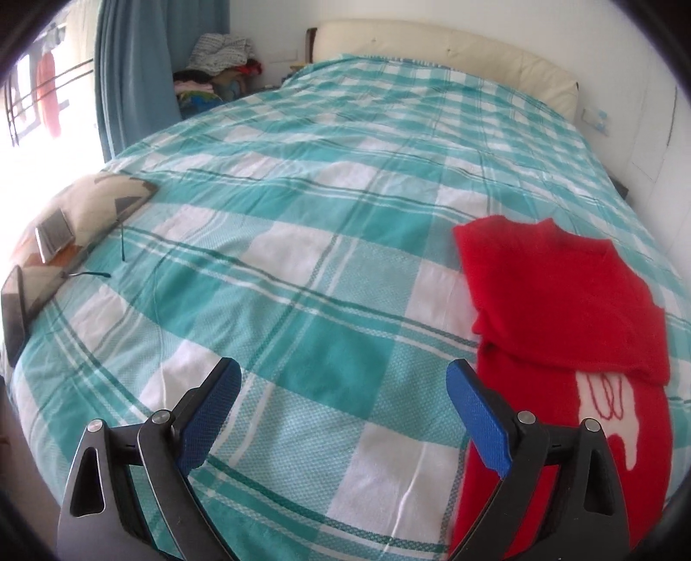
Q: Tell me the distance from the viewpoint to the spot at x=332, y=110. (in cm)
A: 71.8
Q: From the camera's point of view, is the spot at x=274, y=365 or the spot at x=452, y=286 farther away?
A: spot at x=452, y=286
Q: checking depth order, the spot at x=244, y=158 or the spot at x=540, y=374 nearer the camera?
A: spot at x=540, y=374
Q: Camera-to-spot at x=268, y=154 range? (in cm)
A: 44.4
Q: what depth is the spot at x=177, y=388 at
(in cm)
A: 16.9
